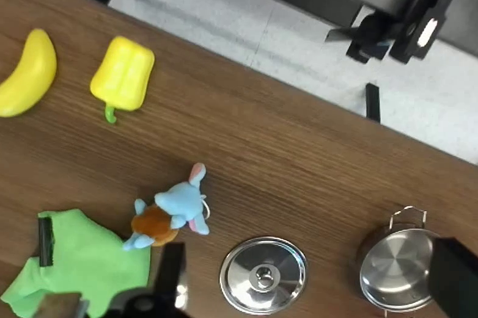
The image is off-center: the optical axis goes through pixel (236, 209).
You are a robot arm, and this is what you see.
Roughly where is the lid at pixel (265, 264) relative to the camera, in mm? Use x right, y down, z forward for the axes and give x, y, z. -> (33, 61, 492)
